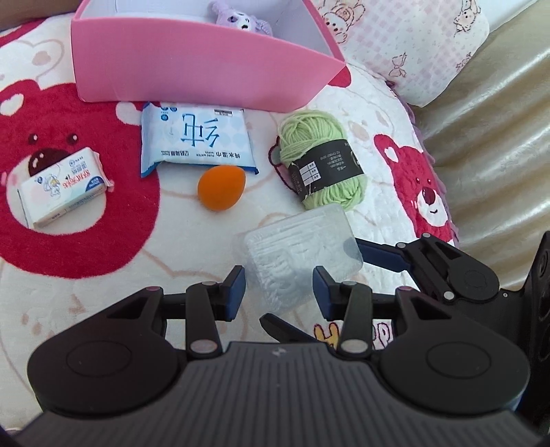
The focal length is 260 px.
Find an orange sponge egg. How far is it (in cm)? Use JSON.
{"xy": [221, 187], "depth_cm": 21.9}
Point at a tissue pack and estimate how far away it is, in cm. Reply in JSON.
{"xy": [63, 187], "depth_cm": 16.0}
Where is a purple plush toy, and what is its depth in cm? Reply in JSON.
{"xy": [240, 20], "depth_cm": 30.3}
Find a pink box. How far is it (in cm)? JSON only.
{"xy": [193, 69], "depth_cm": 21.5}
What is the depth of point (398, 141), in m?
0.46
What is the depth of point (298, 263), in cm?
16.8
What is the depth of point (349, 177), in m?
0.25
